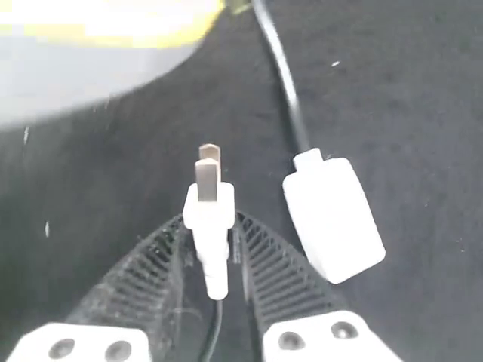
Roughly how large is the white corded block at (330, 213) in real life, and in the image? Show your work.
Real span ≈ 5.7 cm
Endpoints: (306, 151), (355, 274)
Span in the image = √((355 − 306)² + (274 − 151)²) = 132 px
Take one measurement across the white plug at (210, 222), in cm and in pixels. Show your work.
Real span ≈ 1.6 cm
Endpoints: (184, 222), (234, 222)
Span in the image = 234 − 184 = 50 px
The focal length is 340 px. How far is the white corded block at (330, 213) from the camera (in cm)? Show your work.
Distance = focal length × real span ÷ span in the image = 340 × 5.7 ÷ 132 = 14.7 cm
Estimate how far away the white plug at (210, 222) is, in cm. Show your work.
Distance = focal length × real span ÷ span in the image = 340 × 1.6 ÷ 50 = 10.9 cm
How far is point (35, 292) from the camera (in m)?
0.143
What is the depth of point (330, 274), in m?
0.145
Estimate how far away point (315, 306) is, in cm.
8.5
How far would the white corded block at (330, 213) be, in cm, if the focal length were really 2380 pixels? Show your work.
Distance = focal length × real span ÷ span in the image = 2380 × 5.7 ÷ 132 = 102.8 cm
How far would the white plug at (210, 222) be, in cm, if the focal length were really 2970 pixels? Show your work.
Distance = focal length × real span ÷ span in the image = 2970 × 1.6 ÷ 50 = 95.0 cm
